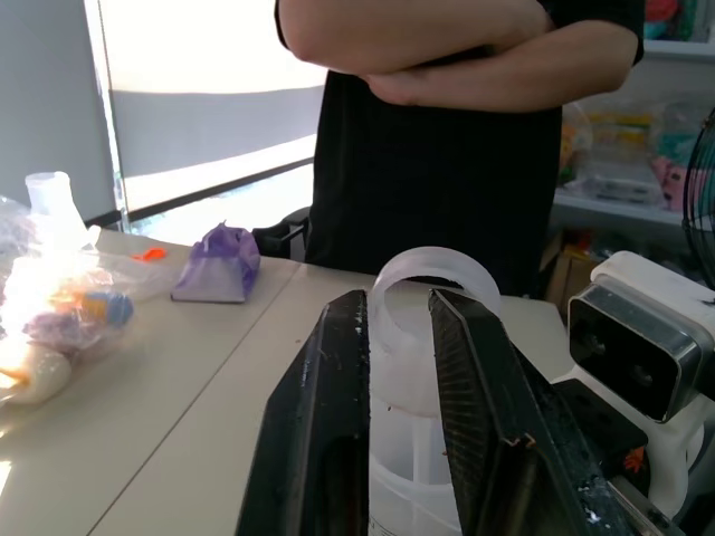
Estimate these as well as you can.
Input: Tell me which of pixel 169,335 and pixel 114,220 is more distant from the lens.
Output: pixel 114,220
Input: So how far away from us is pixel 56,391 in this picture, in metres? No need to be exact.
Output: 0.40
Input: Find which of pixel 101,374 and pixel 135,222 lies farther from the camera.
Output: pixel 135,222
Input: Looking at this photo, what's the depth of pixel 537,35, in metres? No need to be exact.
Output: 0.53
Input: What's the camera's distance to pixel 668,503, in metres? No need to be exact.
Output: 0.17
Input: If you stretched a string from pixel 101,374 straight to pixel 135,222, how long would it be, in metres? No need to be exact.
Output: 0.72
